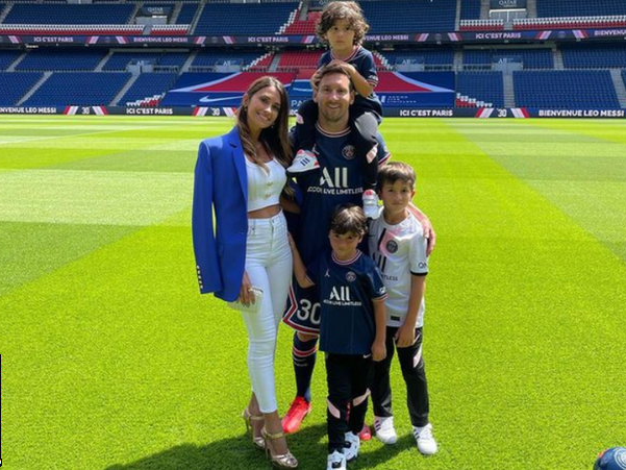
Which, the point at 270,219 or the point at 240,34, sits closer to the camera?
the point at 270,219

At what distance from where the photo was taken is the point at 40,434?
331 cm

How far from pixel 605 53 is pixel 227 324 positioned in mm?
53625

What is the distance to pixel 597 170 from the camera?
1344 cm

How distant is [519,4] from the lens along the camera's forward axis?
175 ft

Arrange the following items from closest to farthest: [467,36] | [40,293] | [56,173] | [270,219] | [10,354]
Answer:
[270,219], [10,354], [40,293], [56,173], [467,36]

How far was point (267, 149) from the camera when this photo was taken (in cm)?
311

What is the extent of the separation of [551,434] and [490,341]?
1269 millimetres

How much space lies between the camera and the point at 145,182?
39.3ft

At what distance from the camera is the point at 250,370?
10.1 feet

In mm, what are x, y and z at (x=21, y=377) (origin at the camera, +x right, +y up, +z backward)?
(-2100, -1028, -3940)

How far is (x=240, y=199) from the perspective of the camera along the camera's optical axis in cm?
289

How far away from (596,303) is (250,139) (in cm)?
404

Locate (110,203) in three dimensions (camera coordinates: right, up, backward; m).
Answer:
(-3.64, 0.56, -9.85)

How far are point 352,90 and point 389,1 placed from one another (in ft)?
194

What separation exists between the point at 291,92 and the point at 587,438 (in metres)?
45.7

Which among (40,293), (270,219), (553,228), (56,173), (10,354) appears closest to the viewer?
(270,219)

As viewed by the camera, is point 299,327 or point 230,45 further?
point 230,45

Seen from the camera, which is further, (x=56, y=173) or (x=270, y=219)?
(x=56, y=173)

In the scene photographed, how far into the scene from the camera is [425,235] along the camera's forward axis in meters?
3.10

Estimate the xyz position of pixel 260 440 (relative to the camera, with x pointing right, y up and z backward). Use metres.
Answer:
(-0.31, -1.21, -3.21)

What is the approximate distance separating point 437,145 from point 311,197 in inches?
672

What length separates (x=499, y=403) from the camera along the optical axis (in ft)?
11.9
